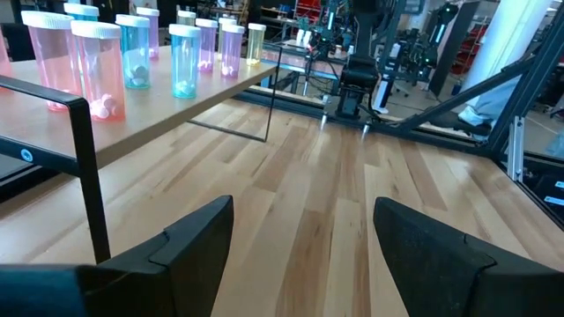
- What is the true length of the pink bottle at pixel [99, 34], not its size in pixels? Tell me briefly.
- 61 millimeters or so.
